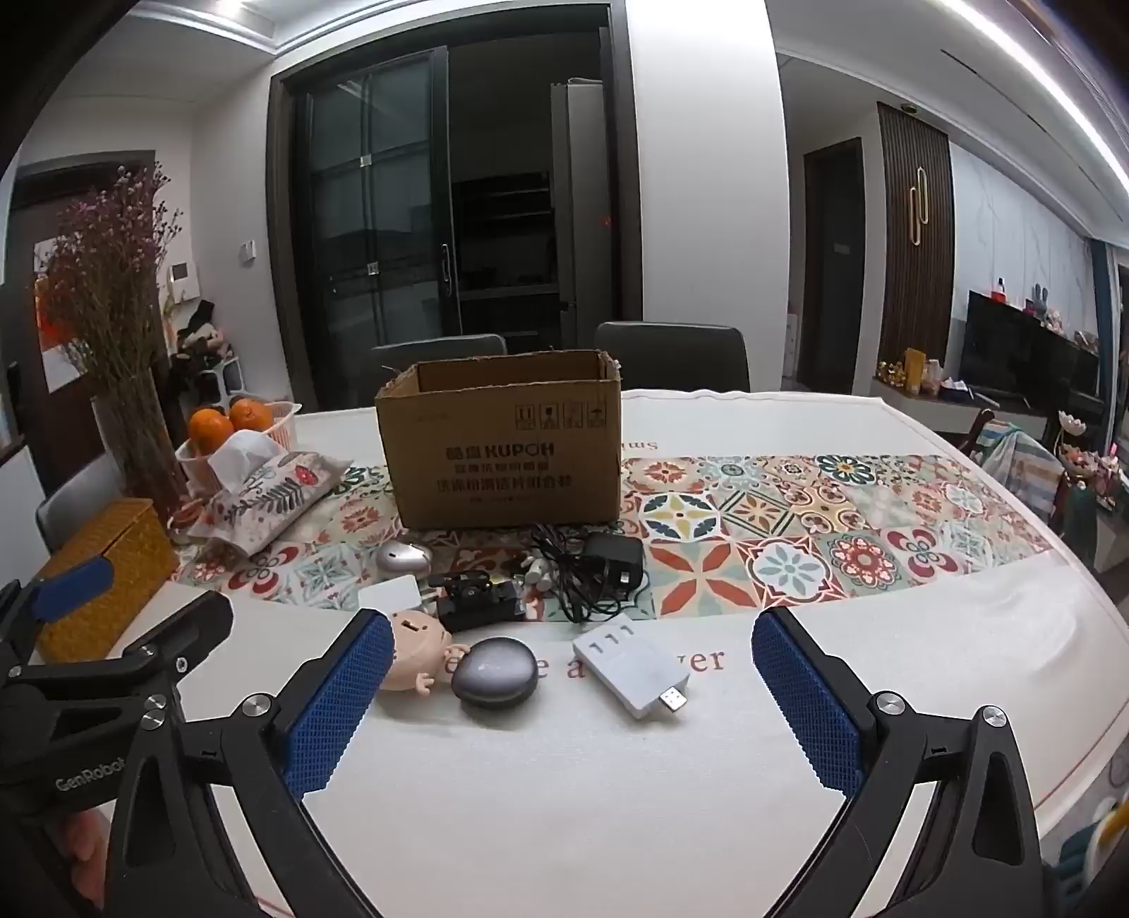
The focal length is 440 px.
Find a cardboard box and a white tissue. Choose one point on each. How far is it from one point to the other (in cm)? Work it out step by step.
Cardboard box: at (487, 441), depth ≈ 39.0 cm
White tissue: at (248, 450), depth ≈ 42.9 cm
Offset across the image ≈ 32.3 cm
Depth offset = 42.9 - 39.0 = 3.9 cm
Distance = sqrt(offset across the image^2 + depth offset^2) = sqrt(32.3^2 + 3.9^2) = 32.5 cm
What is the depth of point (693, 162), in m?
1.204
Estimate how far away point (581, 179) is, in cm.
143.8
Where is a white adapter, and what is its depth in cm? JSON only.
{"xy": [644, 677], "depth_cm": 26.1}
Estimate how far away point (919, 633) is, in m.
0.271
